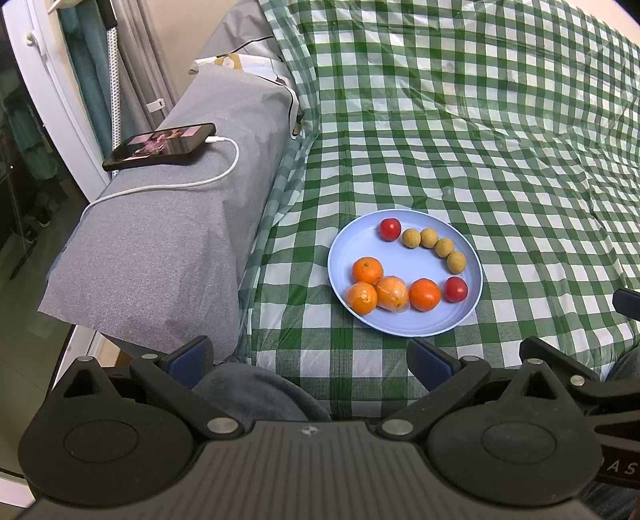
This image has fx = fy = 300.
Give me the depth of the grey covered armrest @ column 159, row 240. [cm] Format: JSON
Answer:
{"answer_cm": 25}
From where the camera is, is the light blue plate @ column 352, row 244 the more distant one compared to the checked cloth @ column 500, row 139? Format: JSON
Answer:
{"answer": false}
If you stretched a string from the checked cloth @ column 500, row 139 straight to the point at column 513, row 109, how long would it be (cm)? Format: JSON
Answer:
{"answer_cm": 14}
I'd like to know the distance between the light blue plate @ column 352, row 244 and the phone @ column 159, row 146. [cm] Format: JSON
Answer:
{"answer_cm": 28}
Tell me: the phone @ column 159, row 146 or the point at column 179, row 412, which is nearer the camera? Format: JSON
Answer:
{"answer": "point at column 179, row 412"}
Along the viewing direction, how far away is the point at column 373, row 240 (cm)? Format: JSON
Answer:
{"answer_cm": 40}
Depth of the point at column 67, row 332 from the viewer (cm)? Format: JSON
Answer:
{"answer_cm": 76}
